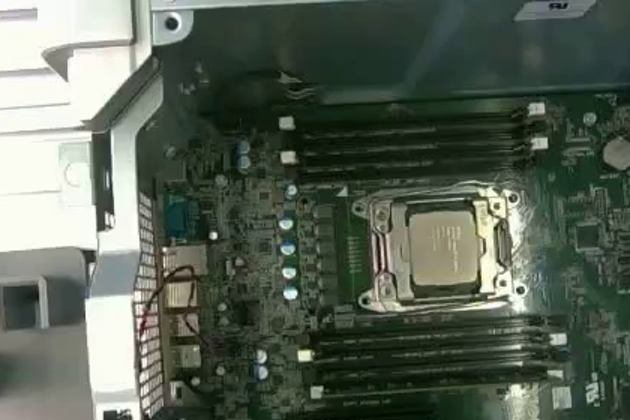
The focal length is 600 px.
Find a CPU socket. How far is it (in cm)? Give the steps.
Location: (443, 239)
Edges: (372, 252), (511, 243)
Span in pixels = √((511 − 372)² + (252 − 243)²) = 139 px
Real span ≈ 8.4 cm
Depth = focal length × real span / span in pixels = 600 × 8.4 / 139 = 36.3 cm
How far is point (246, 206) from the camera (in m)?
0.358
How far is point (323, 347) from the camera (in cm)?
35.2
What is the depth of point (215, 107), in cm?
34.2
